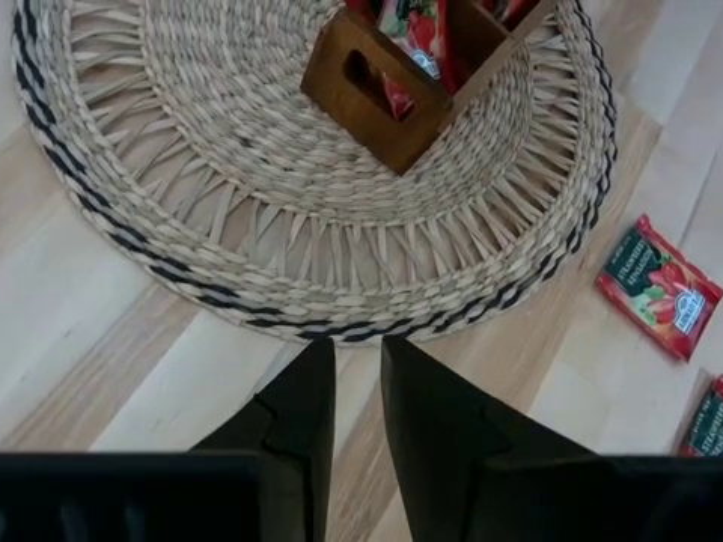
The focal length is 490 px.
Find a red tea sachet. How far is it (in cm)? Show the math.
Location: (655, 286)
Endpoints: (616, 248), (704, 326)
Apparent size = √((704 − 616)² + (326 − 248)²) = 118 px
Real size ≈ 7.3 cm
Distance from the camera = focal length × real size / apparent size = 490 × 7.3 / 118 = 30.3 cm
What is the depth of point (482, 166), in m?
0.299
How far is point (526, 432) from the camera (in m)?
0.064
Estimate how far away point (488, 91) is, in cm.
31.5
